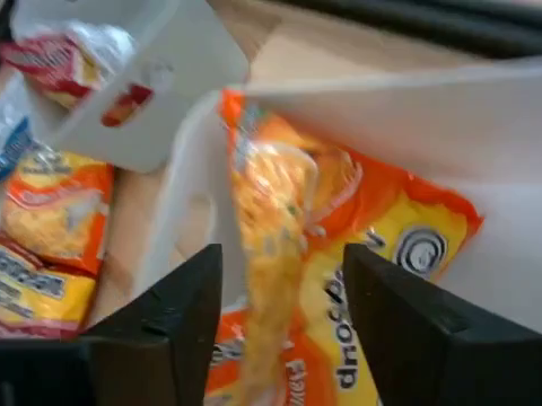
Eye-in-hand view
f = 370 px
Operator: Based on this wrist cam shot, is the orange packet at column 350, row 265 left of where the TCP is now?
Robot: No.
